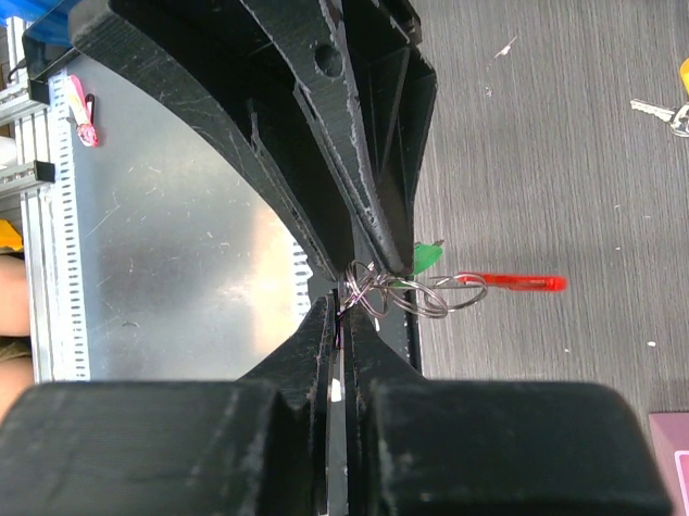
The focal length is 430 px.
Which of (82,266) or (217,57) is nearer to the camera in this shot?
(217,57)

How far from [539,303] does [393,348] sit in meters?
0.141

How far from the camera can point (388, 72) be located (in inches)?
5.78

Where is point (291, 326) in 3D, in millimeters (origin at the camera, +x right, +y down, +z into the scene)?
(-57, 75, 465)

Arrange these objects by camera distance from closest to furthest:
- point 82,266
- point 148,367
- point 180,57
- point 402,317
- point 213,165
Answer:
point 180,57
point 402,317
point 213,165
point 148,367
point 82,266

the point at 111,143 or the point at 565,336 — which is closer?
the point at 565,336

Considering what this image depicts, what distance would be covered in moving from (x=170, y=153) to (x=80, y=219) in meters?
0.184

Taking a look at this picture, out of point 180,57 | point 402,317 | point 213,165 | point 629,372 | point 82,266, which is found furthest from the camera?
point 82,266

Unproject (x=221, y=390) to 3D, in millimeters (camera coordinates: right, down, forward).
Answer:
(-10, 11, 34)

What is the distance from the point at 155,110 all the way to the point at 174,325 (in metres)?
0.272

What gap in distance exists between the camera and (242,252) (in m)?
0.487

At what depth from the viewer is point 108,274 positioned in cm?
57.5

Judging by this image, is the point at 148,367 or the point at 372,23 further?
the point at 148,367

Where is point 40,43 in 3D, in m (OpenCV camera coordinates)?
(-0.439, -0.309, 0.612)

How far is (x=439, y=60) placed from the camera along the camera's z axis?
399 mm

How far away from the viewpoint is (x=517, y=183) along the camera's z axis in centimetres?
37.4

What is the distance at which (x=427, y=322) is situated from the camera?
16.11 inches

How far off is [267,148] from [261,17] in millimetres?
44

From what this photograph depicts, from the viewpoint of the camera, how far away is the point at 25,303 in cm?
66.1

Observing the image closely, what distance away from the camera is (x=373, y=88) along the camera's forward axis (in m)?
0.149

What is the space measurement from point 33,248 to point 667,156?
792 millimetres

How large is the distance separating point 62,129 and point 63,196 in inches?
3.74

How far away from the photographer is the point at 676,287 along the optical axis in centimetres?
32.9
